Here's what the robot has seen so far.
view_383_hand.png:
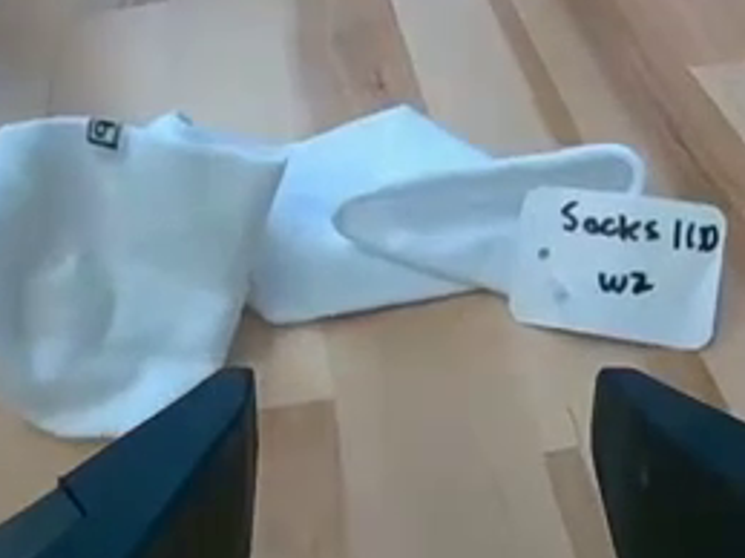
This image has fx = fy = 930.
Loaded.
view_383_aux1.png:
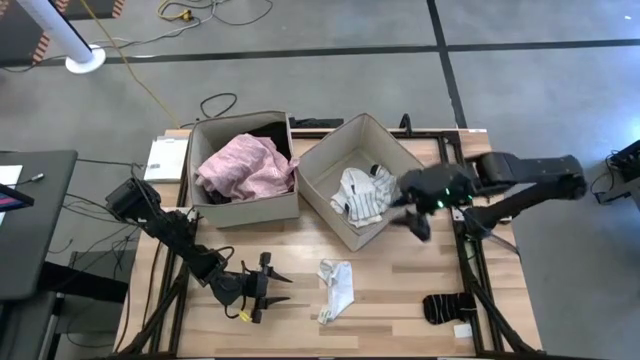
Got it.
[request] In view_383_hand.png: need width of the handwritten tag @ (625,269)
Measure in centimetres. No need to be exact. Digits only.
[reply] 5
